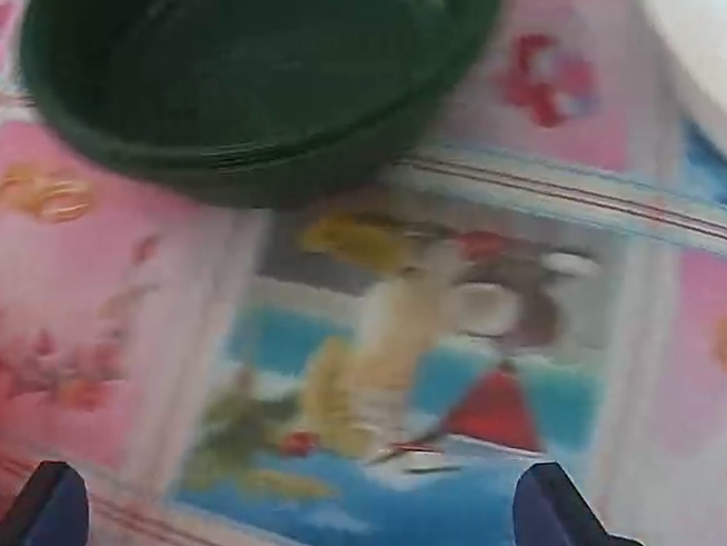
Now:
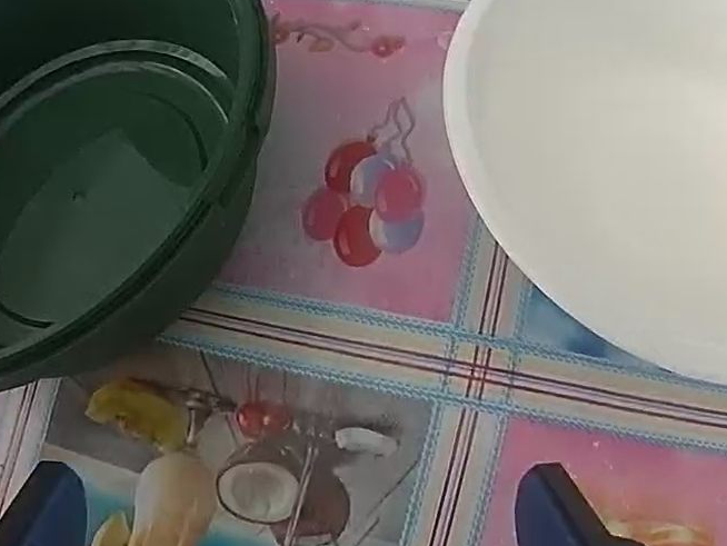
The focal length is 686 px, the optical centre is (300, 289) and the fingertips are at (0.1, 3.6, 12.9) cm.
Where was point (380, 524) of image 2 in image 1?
[589, 334]
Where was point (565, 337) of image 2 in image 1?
[717, 193]
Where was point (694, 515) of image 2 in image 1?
out of view
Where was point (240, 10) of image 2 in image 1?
out of view
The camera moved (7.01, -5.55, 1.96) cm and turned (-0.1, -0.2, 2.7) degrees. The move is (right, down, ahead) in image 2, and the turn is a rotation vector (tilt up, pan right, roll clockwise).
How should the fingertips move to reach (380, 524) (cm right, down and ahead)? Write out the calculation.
In image 1: (589, 334)
Lens distortion: too large to triangulate
Depth ≈ 18.3 cm
Right of the camera ≈ 2.2 cm
Down from the camera ≈ 6.6 cm
Offset = (right, down, depth) - fingertips = (2.2, 6.6, 18.3) - (0.1, 3.6, 12.9) = (2.1, 3.0, 5.4) cm
Between the fingers? no
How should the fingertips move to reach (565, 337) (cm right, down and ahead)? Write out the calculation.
In image 1: (717, 193)
Lens distortion: too large to triangulate
Depth ≈ 19.0 cm
Right of the camera ≈ 7.7 cm
Down from the camera ≈ 1.4 cm
Offset = (right, down, depth) - fingertips = (7.7, 1.4, 19.0) - (0.1, 3.6, 12.9) = (7.6, -2.2, 6.1) cm
Between the fingers? no
